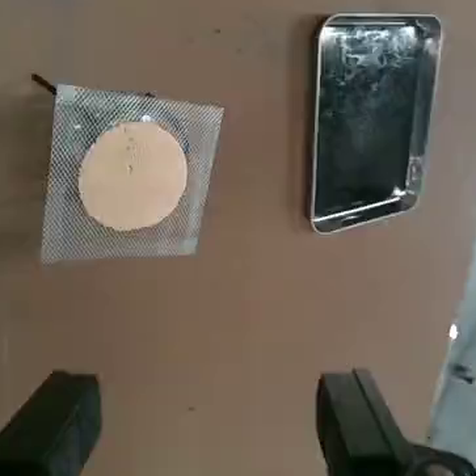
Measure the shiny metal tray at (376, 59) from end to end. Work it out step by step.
True span ≈ 26.6 cm
Edges: (370, 220), (380, 15)
Span in the image = √((380 - 370)² + (220 - 15)²) = 205 px
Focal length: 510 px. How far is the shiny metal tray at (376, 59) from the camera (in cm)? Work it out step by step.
Depth = focal length × true span / span in the image = 510 × 26.6 / 205 = 66.2 cm
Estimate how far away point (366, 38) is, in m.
0.610
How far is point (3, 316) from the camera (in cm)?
48.0
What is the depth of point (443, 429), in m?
2.722
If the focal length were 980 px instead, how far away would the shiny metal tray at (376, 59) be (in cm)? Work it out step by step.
Depth = focal length × true span / span in the image = 980 × 26.6 / 205 = 127.2 cm
